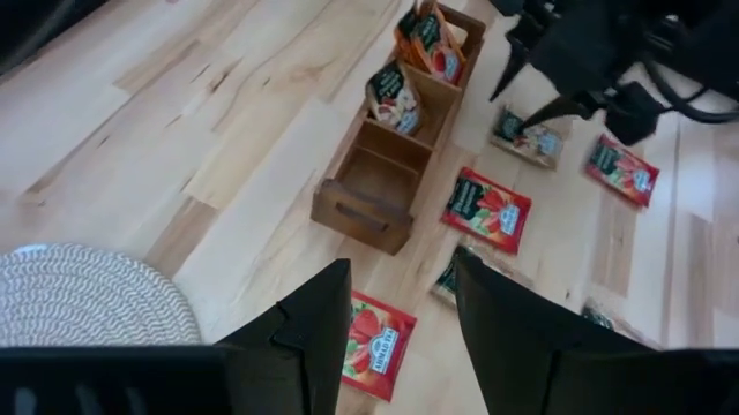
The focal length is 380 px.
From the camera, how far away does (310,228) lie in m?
0.312

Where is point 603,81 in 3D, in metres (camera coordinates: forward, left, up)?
(0.265, -0.166, 0.093)

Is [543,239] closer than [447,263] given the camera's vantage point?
No

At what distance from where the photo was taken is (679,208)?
1.312 ft

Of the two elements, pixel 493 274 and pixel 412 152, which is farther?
pixel 412 152

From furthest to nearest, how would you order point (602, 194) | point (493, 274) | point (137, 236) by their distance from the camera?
point (602, 194)
point (137, 236)
point (493, 274)

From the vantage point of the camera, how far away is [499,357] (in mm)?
77

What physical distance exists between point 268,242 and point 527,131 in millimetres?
291

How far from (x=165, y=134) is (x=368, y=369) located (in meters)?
0.258

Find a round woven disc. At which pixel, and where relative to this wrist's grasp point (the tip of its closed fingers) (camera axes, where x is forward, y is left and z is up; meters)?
[86, 293], offset (0.143, 0.204, -0.037)

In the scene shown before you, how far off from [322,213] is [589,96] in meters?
0.248

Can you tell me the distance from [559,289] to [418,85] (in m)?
0.227

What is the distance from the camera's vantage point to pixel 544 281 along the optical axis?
33.2 cm

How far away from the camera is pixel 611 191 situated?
1.285 feet

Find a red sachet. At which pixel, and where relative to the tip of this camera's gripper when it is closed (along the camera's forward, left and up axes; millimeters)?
(379, 345), offset (169, 4, -81)

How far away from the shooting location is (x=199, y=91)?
1.140ft

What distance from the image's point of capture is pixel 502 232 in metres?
0.341

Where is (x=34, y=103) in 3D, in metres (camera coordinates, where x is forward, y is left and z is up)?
(0.310, 0.282, 0.091)

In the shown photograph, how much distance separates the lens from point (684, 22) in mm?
230
